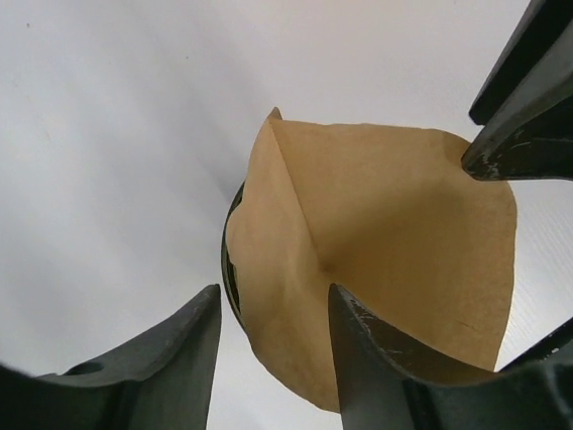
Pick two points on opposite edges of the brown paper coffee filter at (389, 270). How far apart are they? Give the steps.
Actual size ≈ 10.5 cm
Edges: (228, 251), (511, 285)
Size in the image = √((511 - 228)² + (285 - 251)²) = 285 px
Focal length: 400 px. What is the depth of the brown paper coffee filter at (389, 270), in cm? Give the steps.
Distance from the camera = focal length · actual size / size in the image = 400 · 10.5 / 285 = 14.7 cm
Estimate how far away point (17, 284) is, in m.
0.359
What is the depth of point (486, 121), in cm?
14.6
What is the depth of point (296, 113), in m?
0.363
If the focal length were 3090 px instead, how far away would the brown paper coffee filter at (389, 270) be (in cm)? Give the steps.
Distance from the camera = focal length · actual size / size in the image = 3090 · 10.5 / 285 = 113.8 cm
